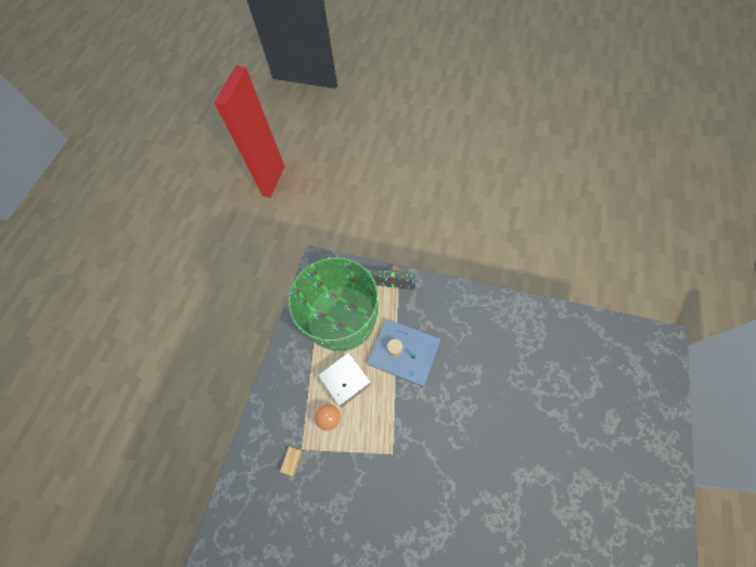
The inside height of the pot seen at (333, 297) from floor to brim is 0.165 metres.
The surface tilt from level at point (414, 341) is 1°.
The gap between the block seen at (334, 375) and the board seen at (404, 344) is 0.026 metres.
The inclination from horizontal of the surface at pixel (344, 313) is 0°.
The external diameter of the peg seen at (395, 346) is 0.042 metres.
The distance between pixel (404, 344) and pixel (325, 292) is 0.296 metres.
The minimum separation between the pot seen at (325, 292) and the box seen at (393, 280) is 0.028 metres.
